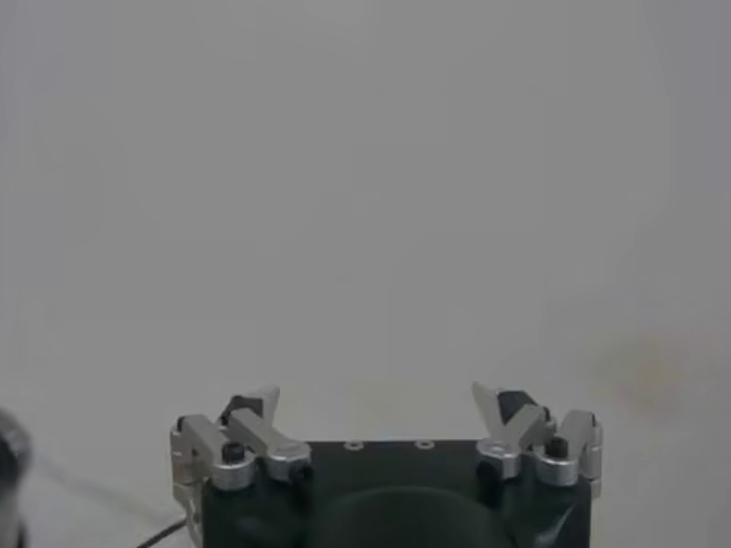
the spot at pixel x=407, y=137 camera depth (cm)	49.2
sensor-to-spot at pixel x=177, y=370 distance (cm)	59.6
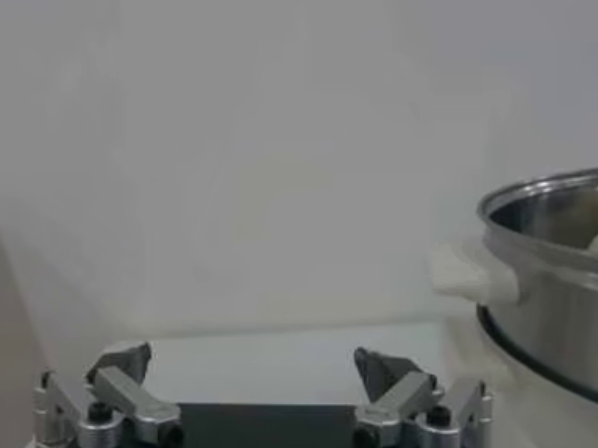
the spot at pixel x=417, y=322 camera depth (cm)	68.6
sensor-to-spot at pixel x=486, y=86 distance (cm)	64.0
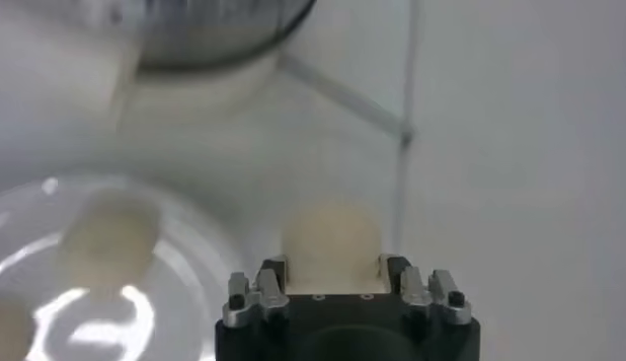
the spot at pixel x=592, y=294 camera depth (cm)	56.3
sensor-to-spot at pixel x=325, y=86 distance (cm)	43.7
